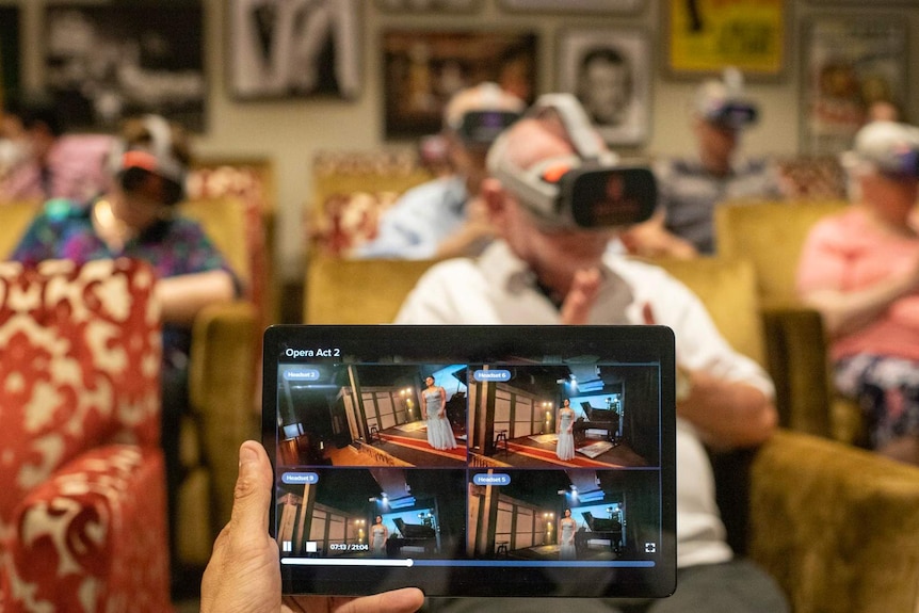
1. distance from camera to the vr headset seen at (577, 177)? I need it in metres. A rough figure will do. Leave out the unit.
2.1
